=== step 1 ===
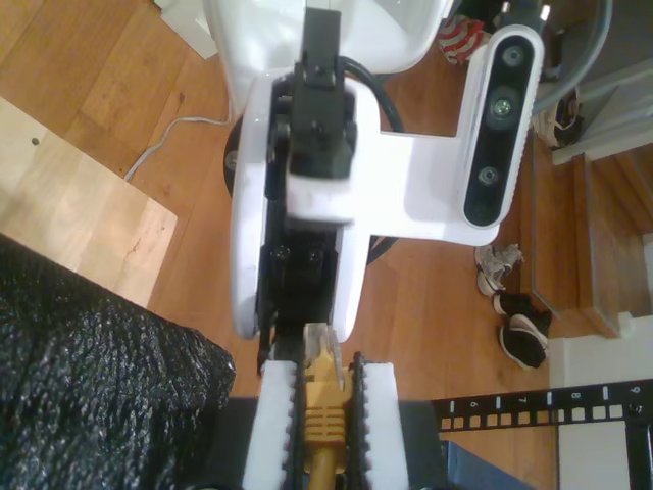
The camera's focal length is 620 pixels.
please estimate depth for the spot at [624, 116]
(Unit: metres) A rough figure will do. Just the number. 3.9
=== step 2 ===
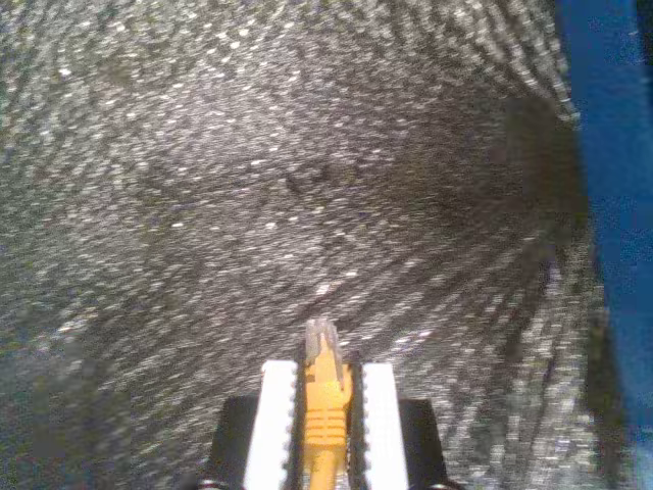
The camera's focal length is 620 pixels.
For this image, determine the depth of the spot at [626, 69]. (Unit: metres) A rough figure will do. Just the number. 0.3
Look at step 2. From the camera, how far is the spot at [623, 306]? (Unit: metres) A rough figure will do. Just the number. 0.4
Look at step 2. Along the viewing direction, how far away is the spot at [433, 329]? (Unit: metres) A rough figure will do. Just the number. 0.4
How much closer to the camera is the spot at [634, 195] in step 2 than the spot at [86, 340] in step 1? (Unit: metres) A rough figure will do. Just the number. 0.2
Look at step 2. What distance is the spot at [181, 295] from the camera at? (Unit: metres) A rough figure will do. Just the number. 0.3
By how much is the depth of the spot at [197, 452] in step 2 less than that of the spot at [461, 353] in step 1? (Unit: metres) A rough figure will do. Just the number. 2.5
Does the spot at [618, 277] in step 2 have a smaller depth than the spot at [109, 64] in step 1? Yes
